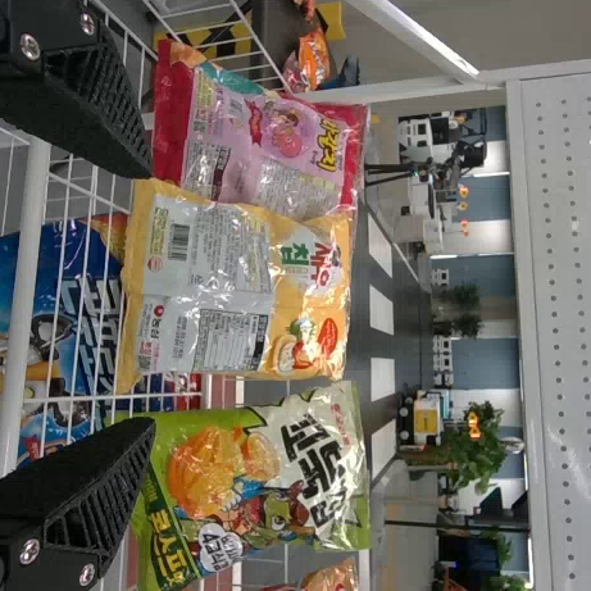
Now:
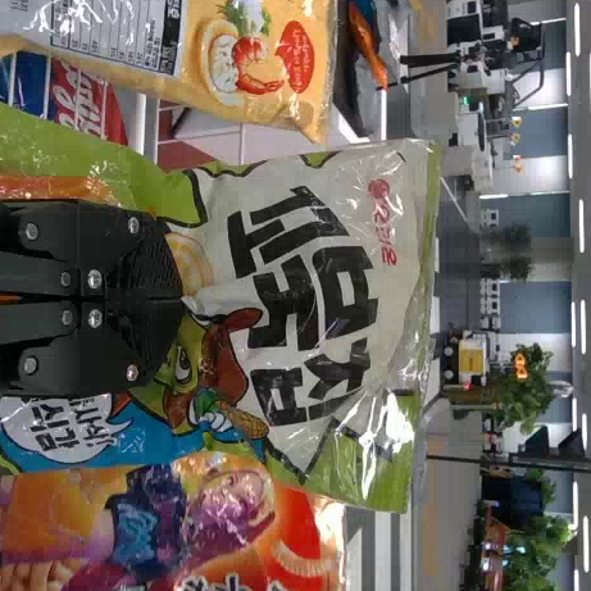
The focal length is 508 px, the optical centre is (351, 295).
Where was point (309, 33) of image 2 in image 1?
[336, 321]
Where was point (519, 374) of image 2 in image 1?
[472, 434]
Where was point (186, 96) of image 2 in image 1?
[261, 377]
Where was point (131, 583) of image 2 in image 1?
out of view
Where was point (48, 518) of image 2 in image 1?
out of view
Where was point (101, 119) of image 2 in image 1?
hidden
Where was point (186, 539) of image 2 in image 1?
out of view
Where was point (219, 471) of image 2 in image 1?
out of view
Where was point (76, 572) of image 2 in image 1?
out of view
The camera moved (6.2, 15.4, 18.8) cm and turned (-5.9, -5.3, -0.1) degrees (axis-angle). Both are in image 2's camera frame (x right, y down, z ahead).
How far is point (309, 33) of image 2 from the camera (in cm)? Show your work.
In image 1: (336, 321)
Lens distortion: small
Without the rotation = (336, 321) rotated by (5.9, 5.3, 0.1) degrees = (383, 269)
Parallax in y = 269 - 33 = 236 px
Pixels from centre = 269 - 295 = -26 px
Depth = (focal length * move down - pixels from centre * move ahead) / parallax = (508 * 15.4 - (-26) * 18.8) / 236 = (7823.2 - (-488.8)) / 236 = 8312 / 236 = 35.2 cm
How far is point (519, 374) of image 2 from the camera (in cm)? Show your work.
In image 1: (472, 434)
Lens distortion: small
Without the rotation = (472, 434) rotated by (5.9, 5.3, 0.1) degrees = (519, 382)
Parallax in y = 382 - 374 = 8 px, too small to triangulate
Estimated depth: about 706.6 cm
